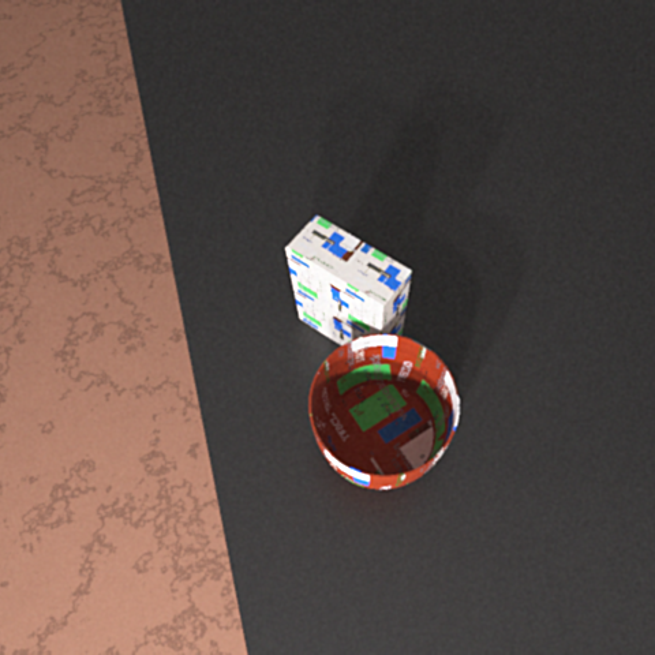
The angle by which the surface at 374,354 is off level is 87°.
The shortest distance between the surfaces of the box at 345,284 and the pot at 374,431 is 6 mm.
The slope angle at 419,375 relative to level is 83°.
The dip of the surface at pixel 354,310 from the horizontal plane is 90°.
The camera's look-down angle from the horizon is 63°.
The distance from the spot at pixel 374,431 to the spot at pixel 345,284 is 165 mm.
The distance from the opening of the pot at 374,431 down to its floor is 95 mm.
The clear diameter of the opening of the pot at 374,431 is 126 mm.
